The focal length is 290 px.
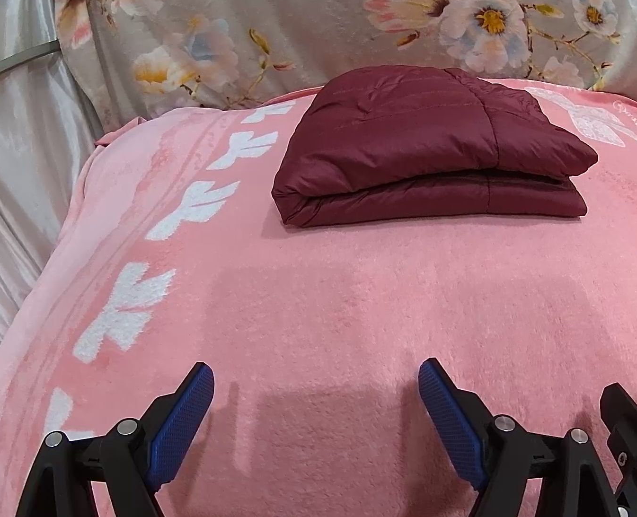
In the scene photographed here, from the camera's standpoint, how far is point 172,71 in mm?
502

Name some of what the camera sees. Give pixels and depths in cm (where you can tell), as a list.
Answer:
- pink blanket (317, 311): 16.1 cm
- grey floral cloth (297, 22)
- dark red quilted jacket (431, 150): 16.6 cm

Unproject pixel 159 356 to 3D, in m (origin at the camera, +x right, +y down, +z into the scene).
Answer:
(-0.103, 0.061, 0.160)

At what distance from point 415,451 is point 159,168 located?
49.3 centimetres

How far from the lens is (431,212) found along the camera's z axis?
7.51 inches

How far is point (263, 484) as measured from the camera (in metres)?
0.09

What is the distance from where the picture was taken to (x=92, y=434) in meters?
0.12

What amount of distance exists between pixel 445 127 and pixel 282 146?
0.27m

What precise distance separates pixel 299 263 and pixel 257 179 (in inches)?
6.72

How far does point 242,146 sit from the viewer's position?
1.384ft

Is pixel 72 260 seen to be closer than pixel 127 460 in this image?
No

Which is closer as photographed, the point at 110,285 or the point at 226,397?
the point at 226,397

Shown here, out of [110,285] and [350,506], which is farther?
[110,285]

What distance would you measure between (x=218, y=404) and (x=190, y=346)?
0.05m

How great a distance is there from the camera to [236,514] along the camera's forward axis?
0.08 m

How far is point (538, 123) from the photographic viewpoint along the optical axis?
158 millimetres

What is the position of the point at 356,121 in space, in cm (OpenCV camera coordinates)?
(2.9, -10.6, 20.8)

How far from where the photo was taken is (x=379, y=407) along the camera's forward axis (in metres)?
0.11
